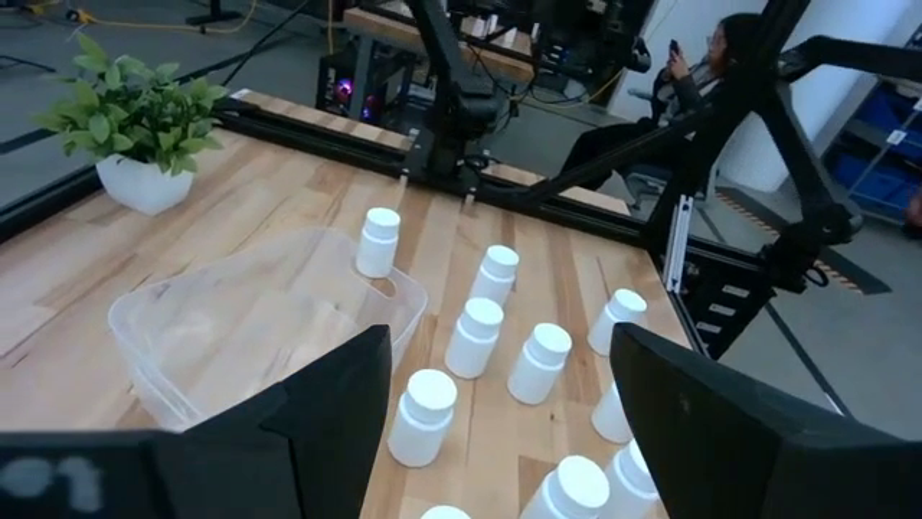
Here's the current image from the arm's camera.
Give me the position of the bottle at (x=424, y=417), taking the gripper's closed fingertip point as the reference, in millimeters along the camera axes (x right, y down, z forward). (-37, 86, 210)
